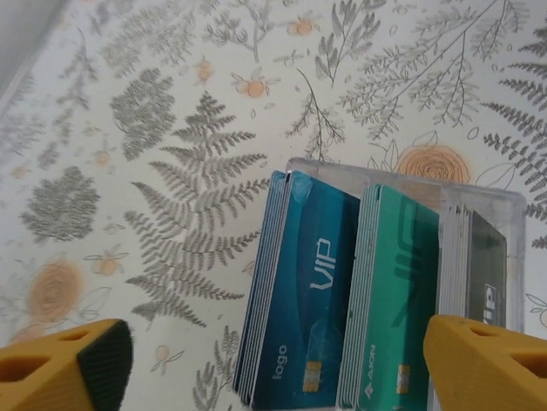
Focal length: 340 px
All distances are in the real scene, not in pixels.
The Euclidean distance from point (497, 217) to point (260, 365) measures 15.0 cm.
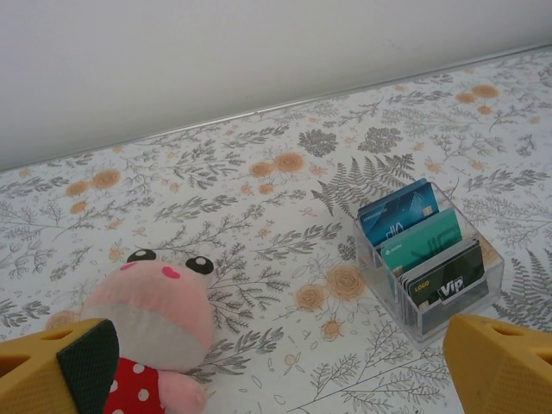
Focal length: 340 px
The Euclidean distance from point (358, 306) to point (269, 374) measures 10.8 cm.
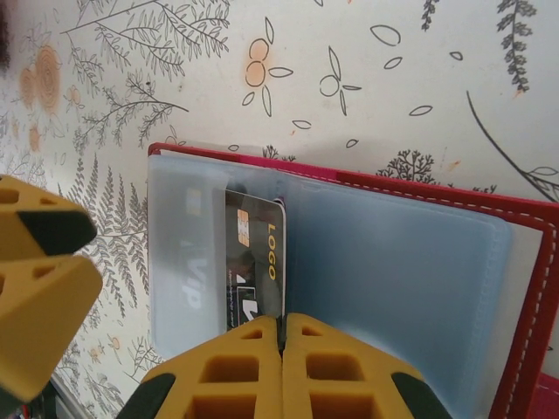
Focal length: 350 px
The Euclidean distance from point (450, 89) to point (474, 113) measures 0.9 cm.
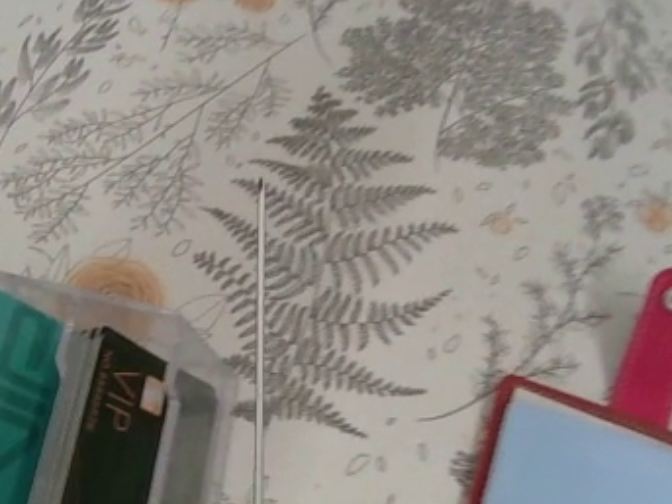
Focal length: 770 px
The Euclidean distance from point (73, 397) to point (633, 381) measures 19.7 cm.
